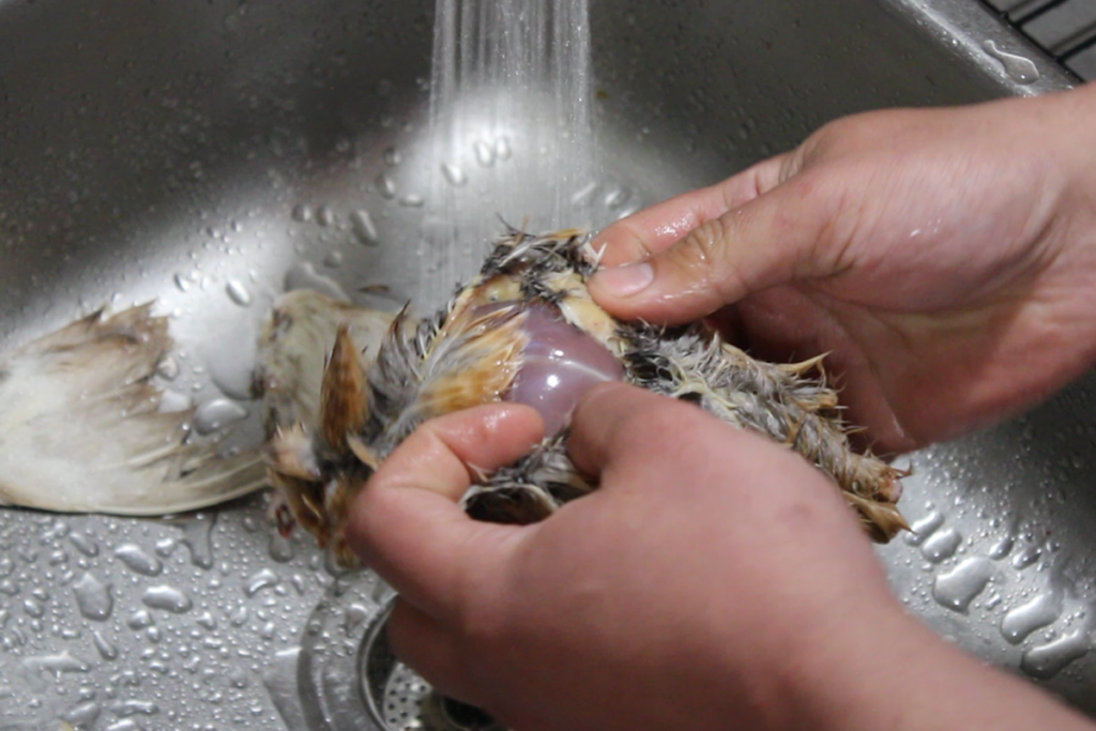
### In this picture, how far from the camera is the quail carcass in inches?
15.0 inches.

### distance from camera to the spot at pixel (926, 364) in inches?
The camera is 19.1 inches from the spot at pixel (926, 364).

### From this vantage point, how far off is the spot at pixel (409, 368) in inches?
About 15.6 inches.

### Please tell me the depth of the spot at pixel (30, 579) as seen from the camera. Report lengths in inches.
Depth: 19.3 inches.

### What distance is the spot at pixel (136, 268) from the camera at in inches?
I'd estimate 22.1 inches.

